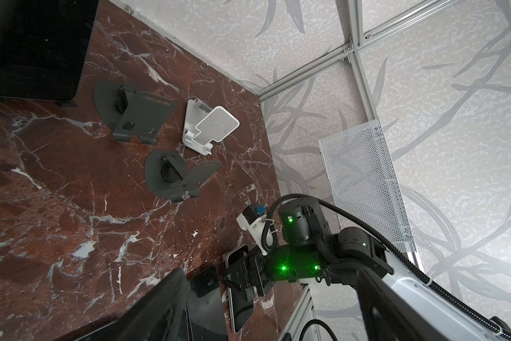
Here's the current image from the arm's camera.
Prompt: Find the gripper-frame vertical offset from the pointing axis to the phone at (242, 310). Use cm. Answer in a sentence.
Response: The phone at (242, 310) is 34.2cm down.

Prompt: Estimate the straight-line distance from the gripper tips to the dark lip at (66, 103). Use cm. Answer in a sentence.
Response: It measures 30.4cm.

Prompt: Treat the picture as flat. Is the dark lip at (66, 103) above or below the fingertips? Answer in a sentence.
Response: In the picture, the dark lip at (66, 103) is above the fingertips.

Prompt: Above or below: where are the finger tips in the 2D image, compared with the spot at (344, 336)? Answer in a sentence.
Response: The finger tips appear above the spot at (344, 336) in the 2D image.

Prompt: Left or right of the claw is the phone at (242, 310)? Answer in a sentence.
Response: That's left.

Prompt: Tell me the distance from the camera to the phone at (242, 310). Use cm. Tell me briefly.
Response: Looks like 40.5cm.

